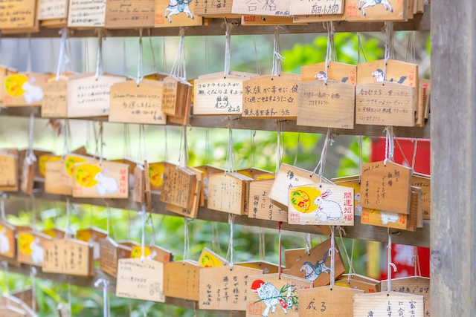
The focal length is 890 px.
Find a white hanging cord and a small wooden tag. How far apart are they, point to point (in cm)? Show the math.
White hanging cord: at (390, 263), depth: about 181.0 cm
Small wooden tag: at (321, 205), depth: about 184.5 cm
Difference in the image plane: about 17.9 cm
Depth difference = 184.5 - 181.0 = 3.5 cm
Distance = sqrt(difference in the image plane^2 + depth difference^2) = sqrt(17.9^2 + 3.5^2) = 18.2 cm
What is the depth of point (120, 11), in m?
2.145
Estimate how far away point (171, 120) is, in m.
2.105
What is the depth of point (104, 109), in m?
2.215
